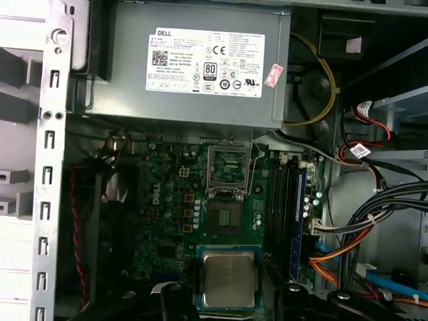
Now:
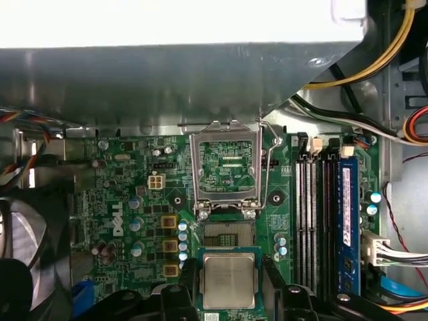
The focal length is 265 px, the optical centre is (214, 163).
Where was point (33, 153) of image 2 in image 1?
[114, 148]
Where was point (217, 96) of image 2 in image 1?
[228, 132]
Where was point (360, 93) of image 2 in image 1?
[317, 128]
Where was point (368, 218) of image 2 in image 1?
[314, 207]
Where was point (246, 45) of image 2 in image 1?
[242, 126]
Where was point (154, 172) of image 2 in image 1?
[182, 166]
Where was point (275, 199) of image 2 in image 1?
[257, 190]
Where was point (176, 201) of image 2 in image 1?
[195, 185]
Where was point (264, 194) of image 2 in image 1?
[250, 185]
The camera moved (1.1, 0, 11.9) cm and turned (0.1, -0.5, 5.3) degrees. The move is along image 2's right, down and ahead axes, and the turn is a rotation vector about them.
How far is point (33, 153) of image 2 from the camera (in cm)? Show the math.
Match in image 1: (114, 148)
Lens distortion: small
Without the rotation = (114, 148) rotated by (-0.1, 0.5, -5.3) degrees = (116, 158)
Parallax in x = 116 - 33 = 83 px
Pixels from centre = 116 - 214 = -98 px
Depth = (focal length * move right - pixels from centre * move ahead) / parallax = (265 * 1.1 - (-98) * 11.9) / 83 = (291.5 - (-1166.2)) / 83 = 1457.7 / 83 = 17.6 cm
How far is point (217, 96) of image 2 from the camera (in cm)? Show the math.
Match in image 1: (228, 132)
Lens distortion: small
Without the rotation = (228, 132) rotated by (-0.1, 0.5, -5.3) degrees = (227, 131)
Parallax in y = 131 - 96 = 35 px
Pixels from centre = 131 - 163 = -32 px
Depth = (focal length * move down - pixels from centre * move ahead) / parallax = (265 * 0 - (-32) * 11.9) / 35 = (0 - (-380.8)) / 35 = 380.8 / 35 = 10.9 cm
